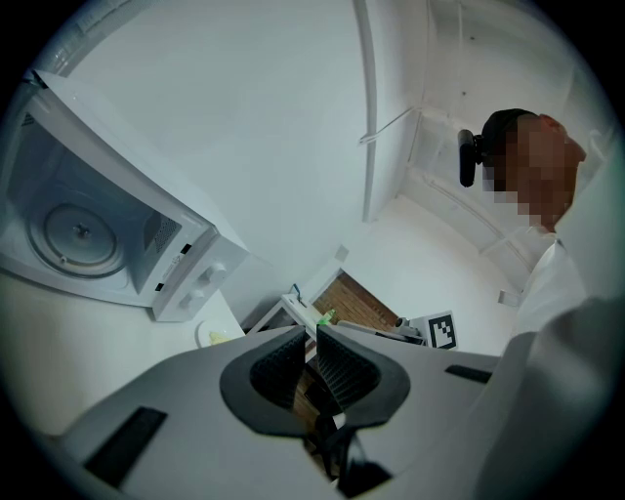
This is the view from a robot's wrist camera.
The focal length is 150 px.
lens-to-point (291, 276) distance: 1.53 m
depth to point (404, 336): 0.18 m
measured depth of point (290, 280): 1.59 m
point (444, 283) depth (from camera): 1.69 m
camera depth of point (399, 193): 2.33 m
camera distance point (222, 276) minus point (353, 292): -1.84 m
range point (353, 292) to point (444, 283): 1.37 m
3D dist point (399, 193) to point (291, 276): 2.36 m
